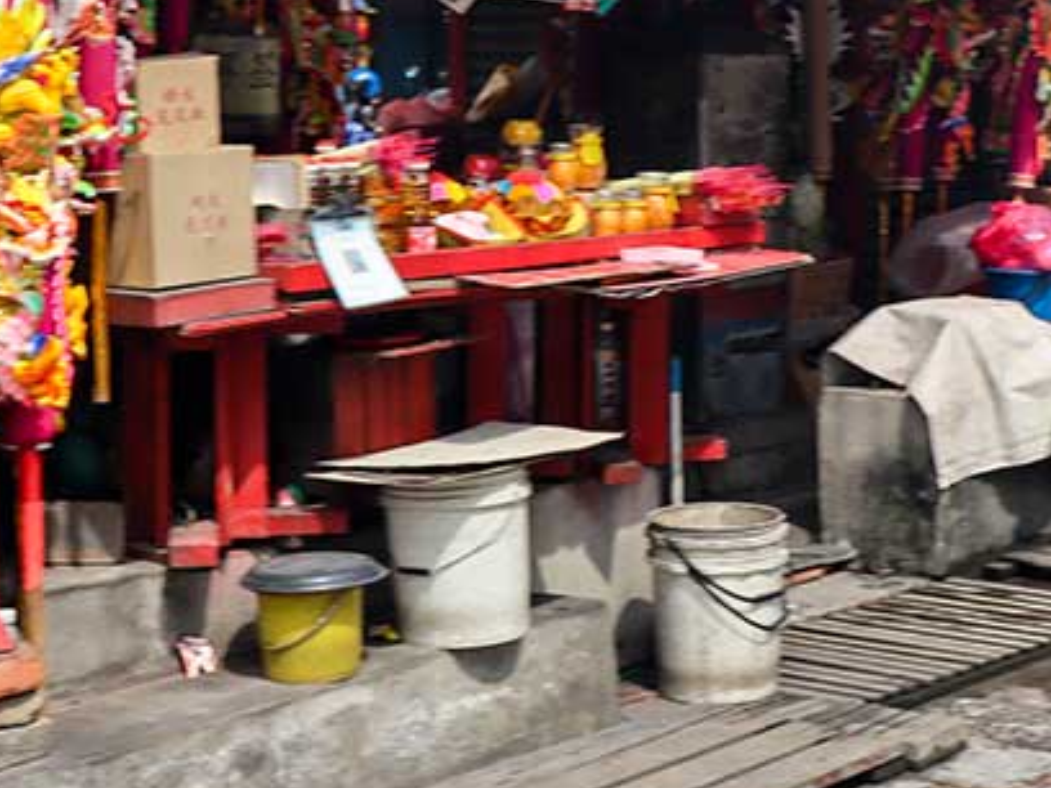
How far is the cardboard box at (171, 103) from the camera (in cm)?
709.8
